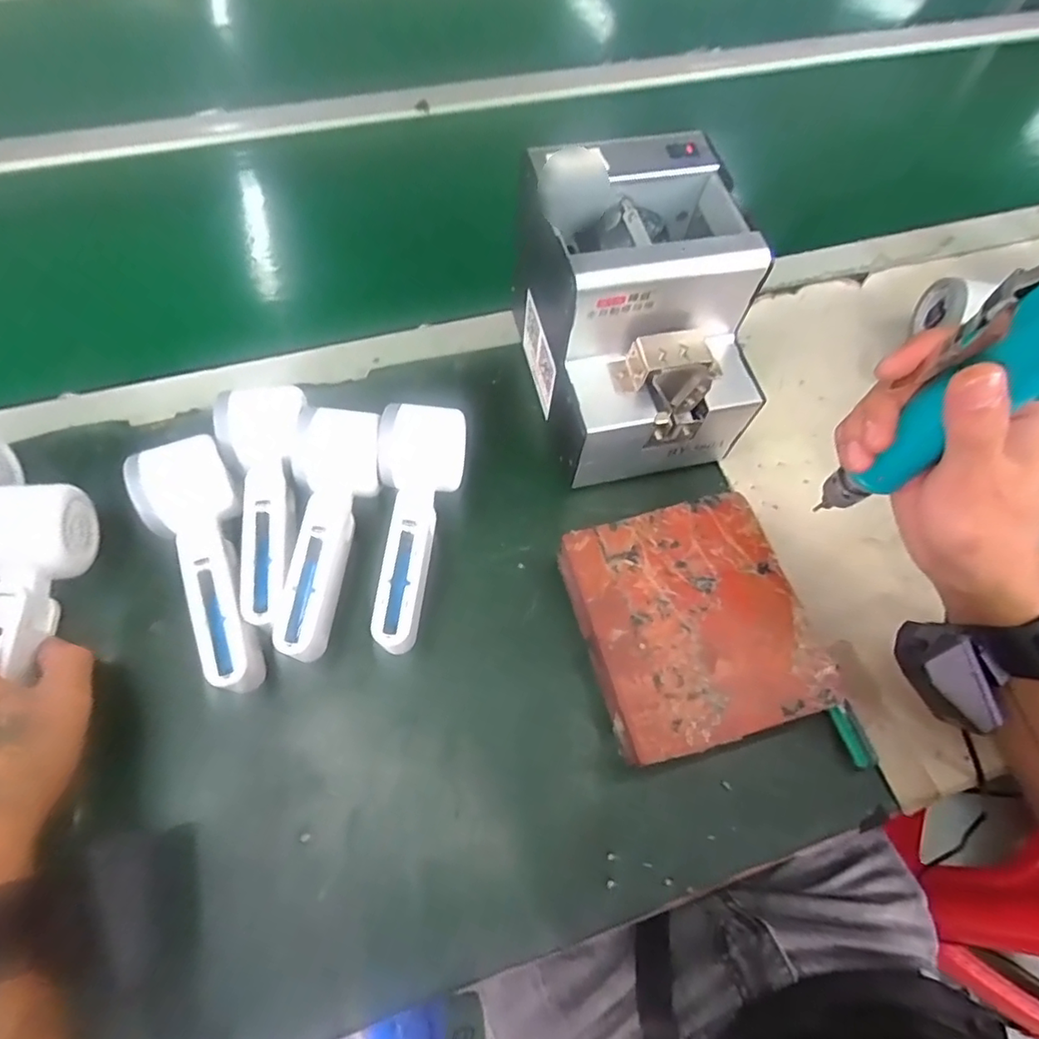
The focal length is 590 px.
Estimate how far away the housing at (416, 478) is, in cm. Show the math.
Opposite edges: (414, 404), (403, 654)
Actual size ≈ 16.6 cm
Size in the image = sqrt((414 - 403)^2 + (654 - 404)^2) = 250 px
Distance = focal length * actual size / size in the image = 590 * 16.6 / 250 = 39.2 cm
